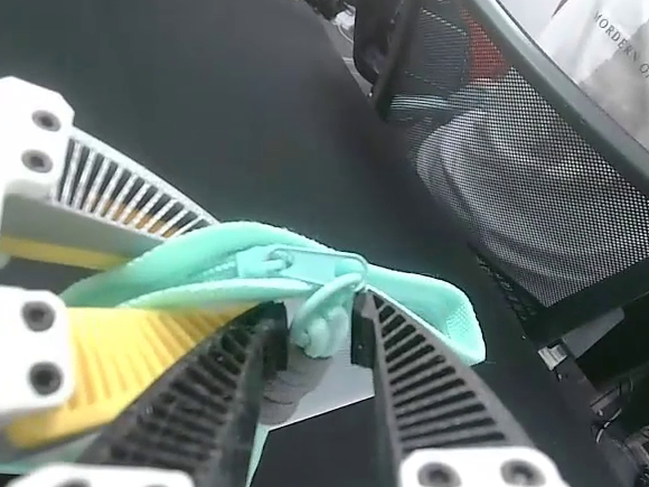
Distance from camera: which is greater, point (422, 245) or point (398, 427)?
point (422, 245)
Judge whether point (236, 133) lies more than 0.2 metres away from the camera.
yes
Estimate the camera's range to point (226, 151). Give it in metres. Leave out the unit.
0.474
Camera distance of point (492, 376) (metres)? Leave out the unit.
0.464
